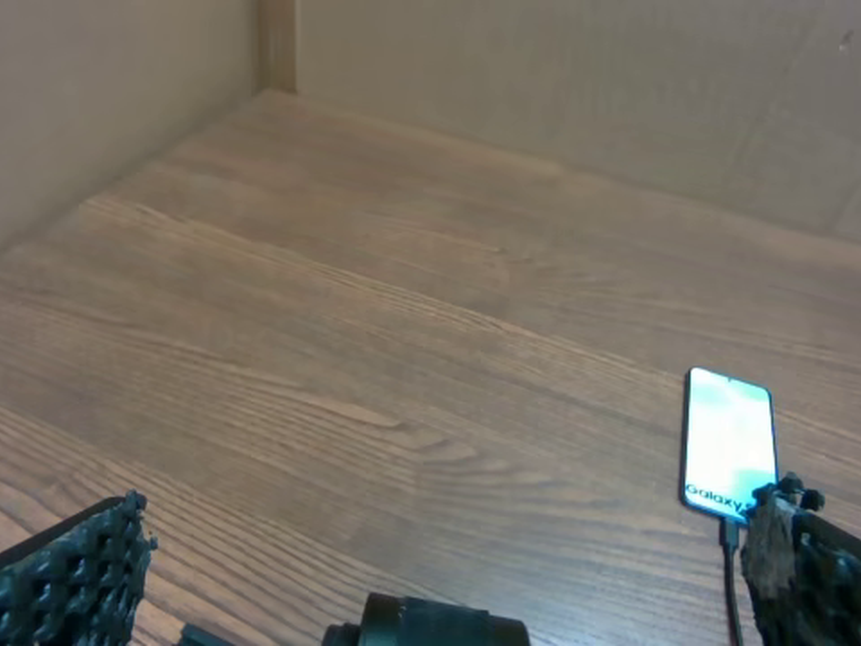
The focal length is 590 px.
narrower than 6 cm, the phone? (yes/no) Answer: no
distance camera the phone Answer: about 51.2 cm
